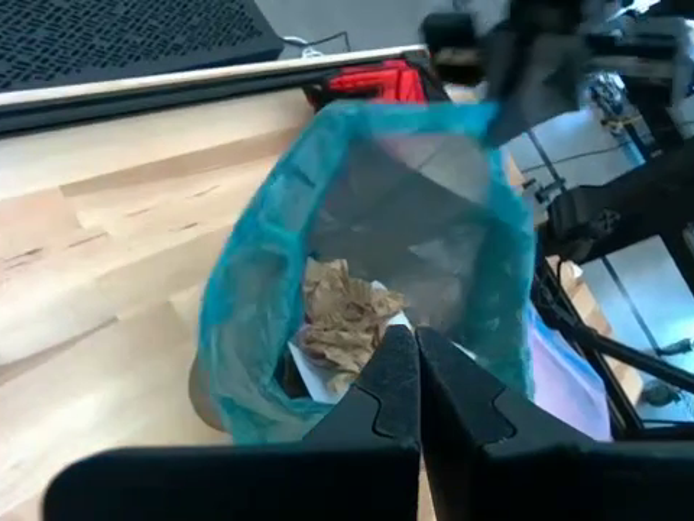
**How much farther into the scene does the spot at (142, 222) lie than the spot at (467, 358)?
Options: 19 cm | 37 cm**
37 cm

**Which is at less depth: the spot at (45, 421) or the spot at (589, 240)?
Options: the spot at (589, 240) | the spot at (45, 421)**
the spot at (45, 421)

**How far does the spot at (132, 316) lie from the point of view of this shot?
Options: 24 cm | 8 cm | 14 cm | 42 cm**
42 cm

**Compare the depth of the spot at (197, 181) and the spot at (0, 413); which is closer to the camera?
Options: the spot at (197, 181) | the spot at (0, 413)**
the spot at (0, 413)

